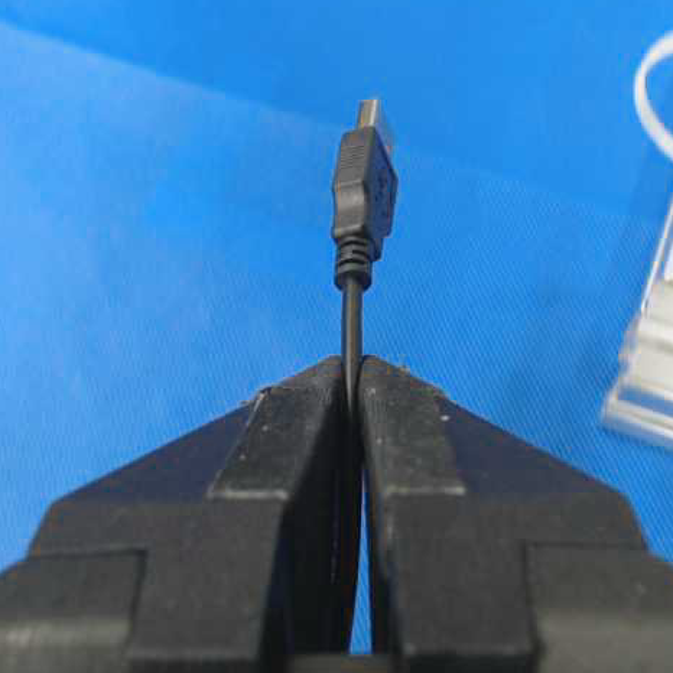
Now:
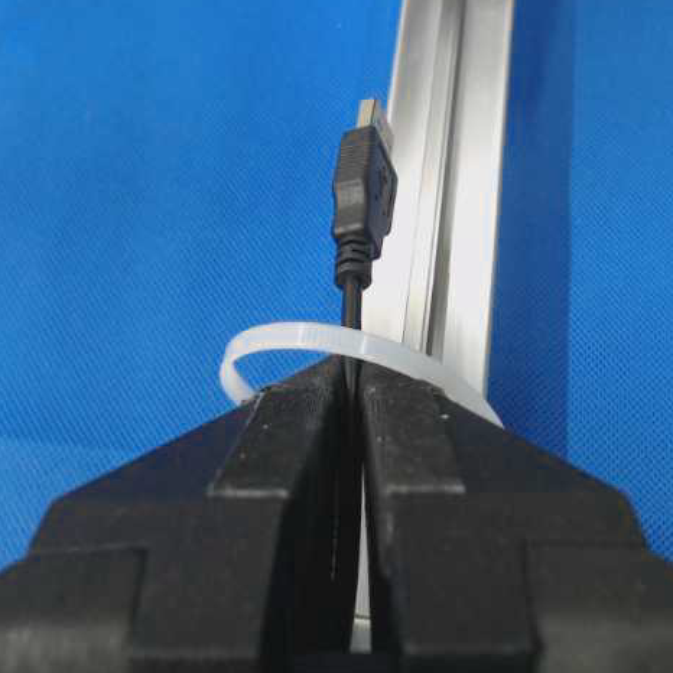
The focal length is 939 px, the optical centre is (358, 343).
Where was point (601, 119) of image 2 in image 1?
out of view
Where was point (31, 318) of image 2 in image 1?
[424, 62]
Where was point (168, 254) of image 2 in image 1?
[540, 35]
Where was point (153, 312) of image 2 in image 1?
[523, 75]
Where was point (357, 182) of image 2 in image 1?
moved
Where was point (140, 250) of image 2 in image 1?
[517, 27]
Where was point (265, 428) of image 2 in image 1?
on the gripper
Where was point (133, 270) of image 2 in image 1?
[510, 41]
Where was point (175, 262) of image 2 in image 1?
[545, 41]
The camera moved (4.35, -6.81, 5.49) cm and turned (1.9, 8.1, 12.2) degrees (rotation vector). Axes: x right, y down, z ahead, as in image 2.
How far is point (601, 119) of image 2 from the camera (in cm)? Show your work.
In image 1: out of view, so can't triangulate
Estimated depth ≈ 26.3 cm
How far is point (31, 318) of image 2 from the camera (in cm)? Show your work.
In image 1: (424, 62)
Lens distortion: small
With the camera's turn undone = (424, 62) rotated by (-1.9, -8.1, -12.2) degrees = (235, 101)
Disparity in y = 101 - 318 = -217 px
Pixels from centre = 101 - 343 = -242 px
Depth = (focal length * move down - pixels from centre * move ahead) / disparity = (939 * (-6.81) - (-242) * 5.49) / (-217) = (-6394.59 - (-1328.58)) / (-217) = -5066.01 / (-217) = 23.3 cm
